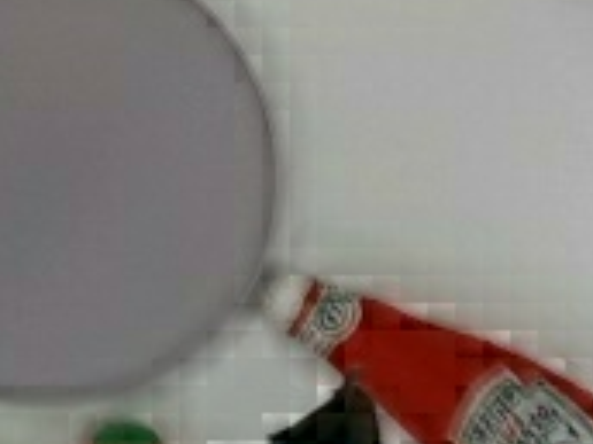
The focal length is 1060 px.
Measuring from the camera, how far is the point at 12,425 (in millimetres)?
552

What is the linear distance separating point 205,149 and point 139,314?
0.09 metres

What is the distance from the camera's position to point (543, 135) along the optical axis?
0.57m

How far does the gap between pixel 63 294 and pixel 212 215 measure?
0.275 feet

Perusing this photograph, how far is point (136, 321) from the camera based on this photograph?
0.54m

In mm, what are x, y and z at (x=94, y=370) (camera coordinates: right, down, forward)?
(-101, 75, 536)

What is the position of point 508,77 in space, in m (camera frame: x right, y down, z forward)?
(0.114, -0.078, 0.569)

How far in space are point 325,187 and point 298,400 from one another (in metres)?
0.12

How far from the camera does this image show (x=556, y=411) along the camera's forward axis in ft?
1.72

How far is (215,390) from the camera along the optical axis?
1.858 feet

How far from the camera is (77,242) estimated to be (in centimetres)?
53.4

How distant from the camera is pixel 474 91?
568mm

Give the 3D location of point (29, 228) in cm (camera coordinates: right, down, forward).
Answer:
(-13.3, 0.3, 53.1)

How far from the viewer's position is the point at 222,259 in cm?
53.8

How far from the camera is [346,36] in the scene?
566 mm

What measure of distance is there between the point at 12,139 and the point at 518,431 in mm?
290

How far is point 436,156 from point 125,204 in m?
0.17

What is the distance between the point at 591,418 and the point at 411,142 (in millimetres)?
169
